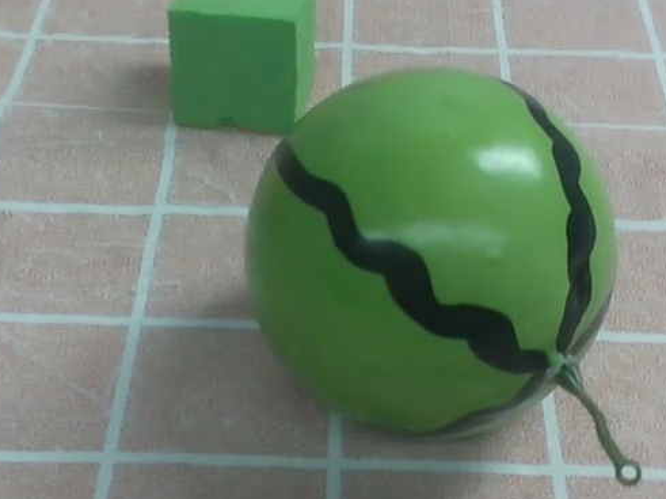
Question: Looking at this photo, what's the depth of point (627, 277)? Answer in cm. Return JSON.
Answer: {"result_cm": 30.9}

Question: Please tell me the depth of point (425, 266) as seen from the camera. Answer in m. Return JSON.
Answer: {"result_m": 0.223}

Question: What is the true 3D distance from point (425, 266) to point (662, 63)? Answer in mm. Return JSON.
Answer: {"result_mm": 182}

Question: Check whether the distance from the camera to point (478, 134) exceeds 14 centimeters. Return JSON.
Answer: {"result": true}

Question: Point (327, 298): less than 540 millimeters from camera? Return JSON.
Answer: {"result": true}

